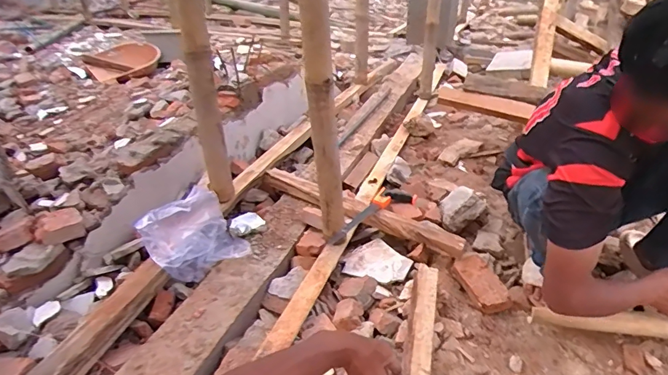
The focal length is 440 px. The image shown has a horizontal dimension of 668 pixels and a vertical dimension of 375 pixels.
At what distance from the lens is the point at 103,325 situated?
1.03 meters

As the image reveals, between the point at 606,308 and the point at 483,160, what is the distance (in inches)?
40.30

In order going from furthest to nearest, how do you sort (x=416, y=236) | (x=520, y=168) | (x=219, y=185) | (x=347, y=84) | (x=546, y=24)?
(x=347, y=84) → (x=546, y=24) → (x=219, y=185) → (x=416, y=236) → (x=520, y=168)

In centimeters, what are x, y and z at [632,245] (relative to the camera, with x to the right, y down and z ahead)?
(84.0, 16.4, 122.8)

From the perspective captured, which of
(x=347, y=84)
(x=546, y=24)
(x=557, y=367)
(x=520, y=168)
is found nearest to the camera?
(x=557, y=367)

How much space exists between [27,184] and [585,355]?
5.744 ft

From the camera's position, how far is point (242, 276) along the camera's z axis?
121.1 centimetres

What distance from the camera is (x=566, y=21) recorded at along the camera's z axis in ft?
6.15

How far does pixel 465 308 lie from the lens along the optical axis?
1.11 meters

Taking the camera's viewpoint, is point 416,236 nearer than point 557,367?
No

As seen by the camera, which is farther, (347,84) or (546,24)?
(347,84)

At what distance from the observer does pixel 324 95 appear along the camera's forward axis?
1020 mm

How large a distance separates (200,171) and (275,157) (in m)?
0.31

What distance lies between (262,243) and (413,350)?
0.59 meters

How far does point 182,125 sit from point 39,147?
84.4 centimetres

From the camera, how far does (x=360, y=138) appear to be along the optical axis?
6.372 ft

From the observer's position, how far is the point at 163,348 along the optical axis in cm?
101.8

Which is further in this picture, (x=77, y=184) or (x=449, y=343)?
(x=77, y=184)

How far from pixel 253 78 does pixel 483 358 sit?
132.0 centimetres

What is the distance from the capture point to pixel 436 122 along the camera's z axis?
7.093ft

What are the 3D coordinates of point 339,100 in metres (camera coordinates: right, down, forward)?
(0.031, -0.455, 2.283)

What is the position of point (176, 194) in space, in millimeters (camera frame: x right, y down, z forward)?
(-527, 24, 1458)

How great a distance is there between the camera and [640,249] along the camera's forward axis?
3.914ft
